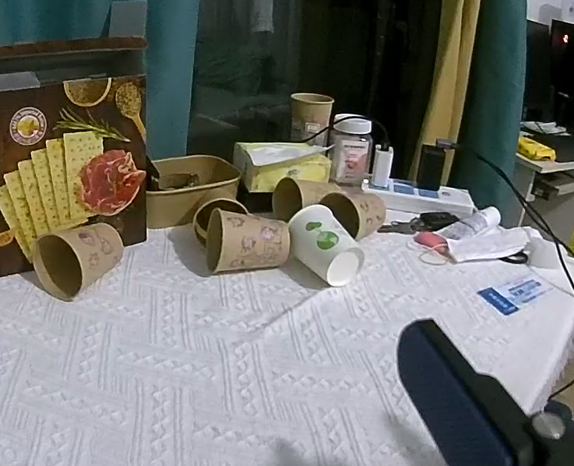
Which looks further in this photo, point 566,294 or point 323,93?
point 323,93

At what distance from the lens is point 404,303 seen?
0.538 m

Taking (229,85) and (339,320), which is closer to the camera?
(339,320)

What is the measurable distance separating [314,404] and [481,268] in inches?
13.59

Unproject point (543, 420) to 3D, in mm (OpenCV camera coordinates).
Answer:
(50, 36, 77)

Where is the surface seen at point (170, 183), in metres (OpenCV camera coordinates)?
(-0.175, -0.073, 0.705)

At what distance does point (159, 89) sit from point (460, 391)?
627 mm

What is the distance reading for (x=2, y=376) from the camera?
349 mm

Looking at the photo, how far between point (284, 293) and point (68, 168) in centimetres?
27.8

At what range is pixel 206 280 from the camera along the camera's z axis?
0.542 meters

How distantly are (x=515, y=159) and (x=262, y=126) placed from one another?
2.631 feet

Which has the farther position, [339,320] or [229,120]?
[229,120]

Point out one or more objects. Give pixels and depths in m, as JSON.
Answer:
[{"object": "white tablecloth", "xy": [170, 401], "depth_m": 0.372}]

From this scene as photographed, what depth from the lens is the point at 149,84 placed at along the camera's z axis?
24.39 inches

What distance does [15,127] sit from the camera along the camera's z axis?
424 mm

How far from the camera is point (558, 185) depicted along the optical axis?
4.499 feet

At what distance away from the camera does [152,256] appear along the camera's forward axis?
57.2 centimetres

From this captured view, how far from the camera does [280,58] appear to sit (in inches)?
56.41
